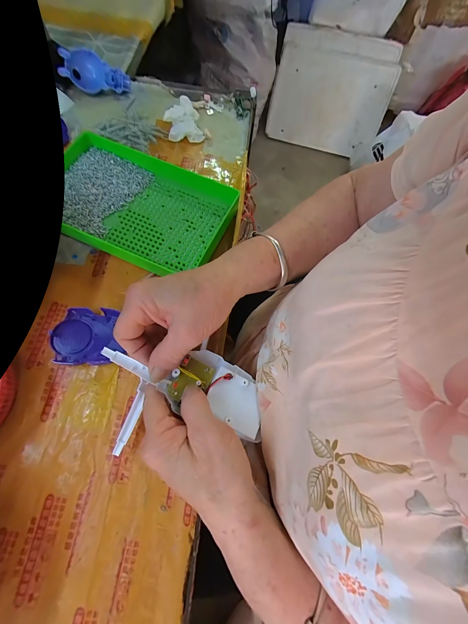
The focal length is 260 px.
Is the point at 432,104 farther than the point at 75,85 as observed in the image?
Yes

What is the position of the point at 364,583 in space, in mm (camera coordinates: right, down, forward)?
(65, 136, 129)

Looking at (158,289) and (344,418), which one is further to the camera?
(158,289)

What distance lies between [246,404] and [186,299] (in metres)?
0.114

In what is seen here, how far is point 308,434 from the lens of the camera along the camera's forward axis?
18.3 cm

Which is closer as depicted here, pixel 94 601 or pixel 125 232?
pixel 94 601

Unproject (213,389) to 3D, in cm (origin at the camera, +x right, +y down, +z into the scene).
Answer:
(-1.9, 7.2, 23.9)

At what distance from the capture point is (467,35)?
1120 mm

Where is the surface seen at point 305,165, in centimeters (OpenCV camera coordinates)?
(40.2, -82.7, 144.8)

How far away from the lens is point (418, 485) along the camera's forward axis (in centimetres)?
11.8

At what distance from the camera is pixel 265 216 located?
126.1 centimetres

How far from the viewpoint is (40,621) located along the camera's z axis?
0.701 ft

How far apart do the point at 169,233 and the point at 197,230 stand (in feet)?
0.124

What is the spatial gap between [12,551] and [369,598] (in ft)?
0.967

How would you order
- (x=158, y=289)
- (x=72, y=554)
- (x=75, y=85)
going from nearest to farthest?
(x=158, y=289)
(x=72, y=554)
(x=75, y=85)

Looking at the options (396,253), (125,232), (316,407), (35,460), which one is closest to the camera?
(396,253)

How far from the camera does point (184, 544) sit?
231 mm

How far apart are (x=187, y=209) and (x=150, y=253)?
8.4 cm

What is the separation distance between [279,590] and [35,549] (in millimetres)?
221

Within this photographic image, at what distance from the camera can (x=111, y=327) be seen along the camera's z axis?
0.303 metres

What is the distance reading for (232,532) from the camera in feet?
0.561

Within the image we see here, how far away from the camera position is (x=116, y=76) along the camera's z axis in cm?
43.1

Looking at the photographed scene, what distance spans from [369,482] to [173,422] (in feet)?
0.447
